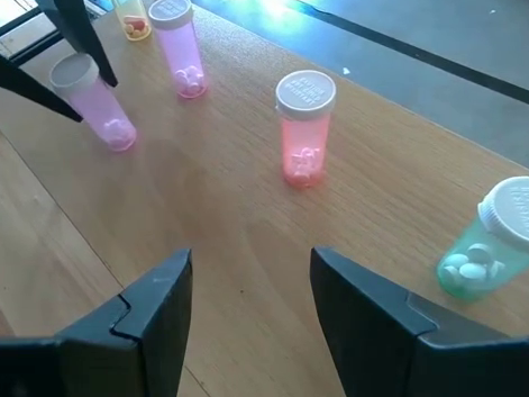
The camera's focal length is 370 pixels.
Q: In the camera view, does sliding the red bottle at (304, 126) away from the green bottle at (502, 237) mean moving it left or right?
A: Left
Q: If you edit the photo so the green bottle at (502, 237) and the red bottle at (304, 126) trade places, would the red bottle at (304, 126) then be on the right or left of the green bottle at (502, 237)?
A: Right
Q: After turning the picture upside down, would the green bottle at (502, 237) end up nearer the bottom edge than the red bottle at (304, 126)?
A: No
